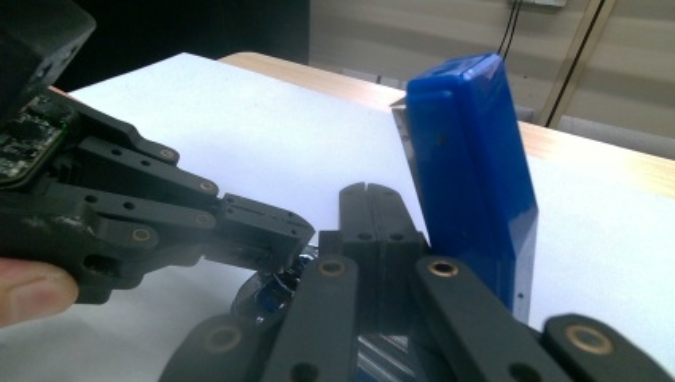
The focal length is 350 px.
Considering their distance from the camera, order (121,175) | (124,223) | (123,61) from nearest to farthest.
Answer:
(124,223)
(121,175)
(123,61)

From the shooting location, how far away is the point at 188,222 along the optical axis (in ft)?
0.380

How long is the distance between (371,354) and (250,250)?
0.059 metres

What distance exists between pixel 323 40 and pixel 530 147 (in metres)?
1.337

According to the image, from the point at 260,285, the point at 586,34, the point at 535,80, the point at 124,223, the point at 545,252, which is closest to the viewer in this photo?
the point at 124,223

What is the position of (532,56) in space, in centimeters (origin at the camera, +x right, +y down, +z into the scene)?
(66.4, -45.5, 116.7)

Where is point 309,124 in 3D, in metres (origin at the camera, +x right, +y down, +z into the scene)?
(-0.024, -0.058, 0.305)

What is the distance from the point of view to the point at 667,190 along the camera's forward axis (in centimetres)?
27.2

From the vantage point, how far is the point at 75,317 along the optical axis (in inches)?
6.47

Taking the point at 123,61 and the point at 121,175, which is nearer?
the point at 121,175

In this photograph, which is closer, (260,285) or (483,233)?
(483,233)

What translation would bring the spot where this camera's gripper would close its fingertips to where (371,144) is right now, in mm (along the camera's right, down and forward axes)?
(19, -44, 170)

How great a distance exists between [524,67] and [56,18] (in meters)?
1.381

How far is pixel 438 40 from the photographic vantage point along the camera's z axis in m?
1.266

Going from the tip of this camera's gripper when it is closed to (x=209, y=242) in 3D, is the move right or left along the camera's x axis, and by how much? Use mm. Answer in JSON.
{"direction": "left", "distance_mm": 56}

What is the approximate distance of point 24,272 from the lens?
3.39 inches

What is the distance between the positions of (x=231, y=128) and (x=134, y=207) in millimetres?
205

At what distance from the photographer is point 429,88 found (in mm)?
73

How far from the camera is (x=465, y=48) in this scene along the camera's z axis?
124.0 cm

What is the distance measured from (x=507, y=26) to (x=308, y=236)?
4.219ft

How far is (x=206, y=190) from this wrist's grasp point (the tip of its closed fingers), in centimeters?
6.6

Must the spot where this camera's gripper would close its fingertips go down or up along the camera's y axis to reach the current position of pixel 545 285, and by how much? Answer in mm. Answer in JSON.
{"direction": "down", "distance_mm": 43}

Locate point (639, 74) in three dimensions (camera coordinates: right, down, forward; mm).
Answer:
(935, -360, 1063)

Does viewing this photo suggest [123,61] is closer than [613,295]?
No

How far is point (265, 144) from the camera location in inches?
11.13

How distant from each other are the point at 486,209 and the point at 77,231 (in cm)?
10.2

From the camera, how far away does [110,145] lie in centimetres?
12.9
